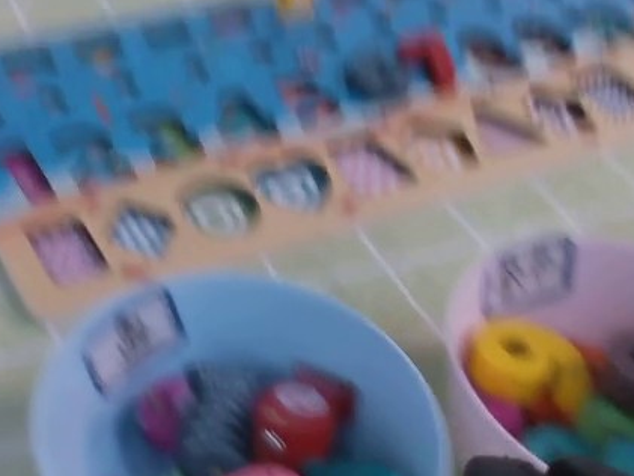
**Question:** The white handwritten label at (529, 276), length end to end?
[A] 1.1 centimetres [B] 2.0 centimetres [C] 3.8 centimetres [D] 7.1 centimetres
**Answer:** C

